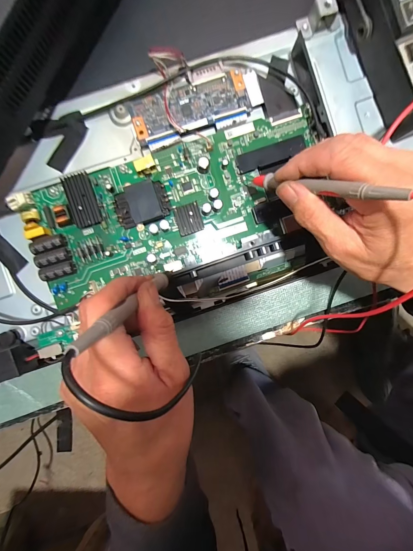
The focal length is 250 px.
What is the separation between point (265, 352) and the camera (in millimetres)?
601

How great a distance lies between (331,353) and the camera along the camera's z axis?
602mm

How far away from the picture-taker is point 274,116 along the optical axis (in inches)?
10.19

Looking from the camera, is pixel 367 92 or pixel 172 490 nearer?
pixel 172 490

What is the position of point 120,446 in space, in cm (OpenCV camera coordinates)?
(-5.0, 10.0, 14.7)

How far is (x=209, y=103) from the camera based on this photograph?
0.26m

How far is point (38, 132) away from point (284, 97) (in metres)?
0.25

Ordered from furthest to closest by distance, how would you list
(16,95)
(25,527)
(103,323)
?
(25,527) > (16,95) > (103,323)

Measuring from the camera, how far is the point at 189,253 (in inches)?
10.19

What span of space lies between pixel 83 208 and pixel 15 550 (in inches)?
29.02

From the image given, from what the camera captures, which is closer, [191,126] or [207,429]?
[191,126]

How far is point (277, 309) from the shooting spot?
313 mm

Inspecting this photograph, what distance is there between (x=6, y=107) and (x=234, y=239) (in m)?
0.23

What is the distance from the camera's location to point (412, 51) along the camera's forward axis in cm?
22.7

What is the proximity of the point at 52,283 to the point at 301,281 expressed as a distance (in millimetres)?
278

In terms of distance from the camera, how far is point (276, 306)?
31.3 cm

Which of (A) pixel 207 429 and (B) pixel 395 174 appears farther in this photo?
(A) pixel 207 429

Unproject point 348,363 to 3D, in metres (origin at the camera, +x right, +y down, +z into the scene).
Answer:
(0.332, 0.207, 0.593)

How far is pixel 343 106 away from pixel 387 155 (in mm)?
153

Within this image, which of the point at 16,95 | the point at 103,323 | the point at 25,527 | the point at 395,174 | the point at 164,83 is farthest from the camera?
the point at 25,527

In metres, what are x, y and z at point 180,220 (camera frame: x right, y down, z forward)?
(-0.026, -0.055, 0.252)

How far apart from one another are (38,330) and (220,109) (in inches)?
11.68

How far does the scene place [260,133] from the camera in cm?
26.0
